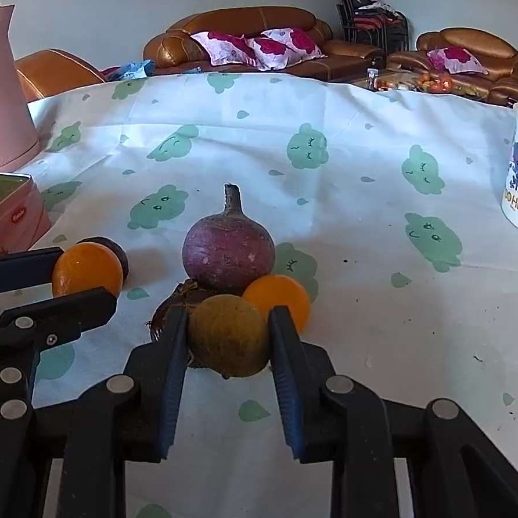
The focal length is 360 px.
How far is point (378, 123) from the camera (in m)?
0.338
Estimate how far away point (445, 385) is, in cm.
13.9
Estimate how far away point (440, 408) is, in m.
0.061
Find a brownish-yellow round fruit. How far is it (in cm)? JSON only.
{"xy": [229, 336], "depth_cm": 10.6}
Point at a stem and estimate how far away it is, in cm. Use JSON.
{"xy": [232, 194], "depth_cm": 20.7}
